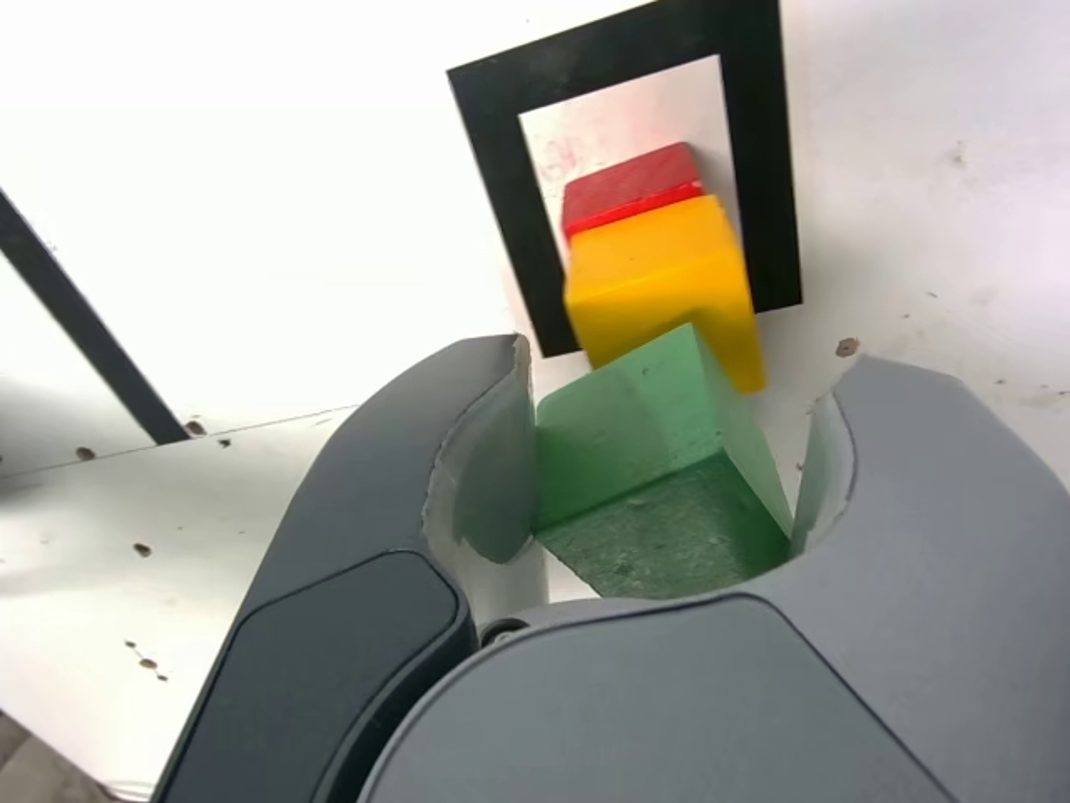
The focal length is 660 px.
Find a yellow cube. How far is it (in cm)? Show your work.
Pixel: (662, 268)
Endpoints: (572, 322), (748, 290)
Span in the image = sqrt((748 - 572)^2 + (322 - 290)^2) = 179 px
Physical span: about 4.0 cm
Depth = focal length * physical span / span in the image = 660 * 4.0 / 179 = 14.7 cm
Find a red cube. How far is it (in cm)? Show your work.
Pixel: (656, 179)
Endpoints: (562, 212), (695, 166)
Span in the image = sqrt((695 - 562)^2 + (212 - 166)^2) = 141 px
Physical span: about 3.9 cm
Depth = focal length * physical span / span in the image = 660 * 3.9 / 141 = 18.3 cm
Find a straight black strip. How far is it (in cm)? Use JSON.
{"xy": [24, 250], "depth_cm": 24.8}
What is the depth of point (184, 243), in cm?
24.0
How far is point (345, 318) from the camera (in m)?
0.253
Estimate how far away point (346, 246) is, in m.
0.235
